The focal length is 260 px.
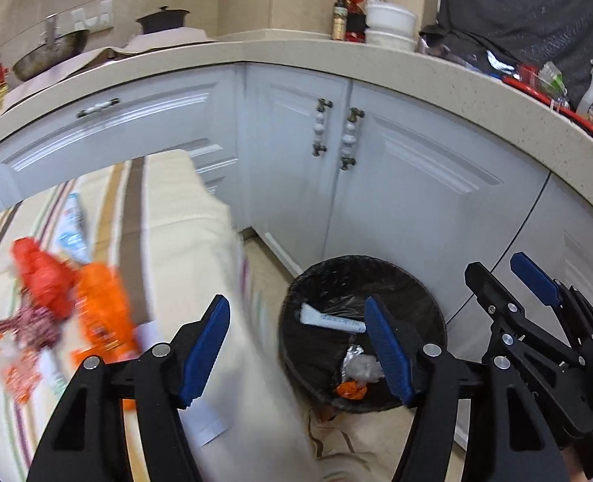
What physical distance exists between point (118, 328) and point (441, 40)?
0.970 meters

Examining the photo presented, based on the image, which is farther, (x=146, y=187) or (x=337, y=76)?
(x=337, y=76)

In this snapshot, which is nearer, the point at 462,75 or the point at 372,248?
the point at 462,75

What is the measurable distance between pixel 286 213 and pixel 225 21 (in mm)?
915

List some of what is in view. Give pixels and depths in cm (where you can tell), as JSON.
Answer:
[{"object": "beige counter", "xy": [338, 58], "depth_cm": 33.4}, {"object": "black-lined trash bin", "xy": [297, 296], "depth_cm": 41.6}, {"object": "white bowl", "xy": [390, 17]}, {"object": "striped tablecloth", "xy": [172, 224], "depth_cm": 23.9}, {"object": "white tube", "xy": [329, 320], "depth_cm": 42.4}, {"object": "wok", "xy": [47, 55]}]

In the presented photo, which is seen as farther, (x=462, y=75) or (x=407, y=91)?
(x=407, y=91)

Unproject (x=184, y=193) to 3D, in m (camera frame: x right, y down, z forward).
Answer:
(-0.134, -0.057, 0.282)

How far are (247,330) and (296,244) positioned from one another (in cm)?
60.5

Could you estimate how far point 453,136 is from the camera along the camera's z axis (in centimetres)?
27.4

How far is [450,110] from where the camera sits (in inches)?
9.40

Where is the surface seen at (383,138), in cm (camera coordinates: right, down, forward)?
(14.1, -16.4, 37.5)

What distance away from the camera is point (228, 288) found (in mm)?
191

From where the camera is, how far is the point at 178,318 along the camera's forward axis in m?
0.165

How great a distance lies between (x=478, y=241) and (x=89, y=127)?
0.838m

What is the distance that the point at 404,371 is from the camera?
6.9cm

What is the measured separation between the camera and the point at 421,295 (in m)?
0.408

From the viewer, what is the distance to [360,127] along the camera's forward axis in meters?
0.403

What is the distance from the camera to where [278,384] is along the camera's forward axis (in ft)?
0.482
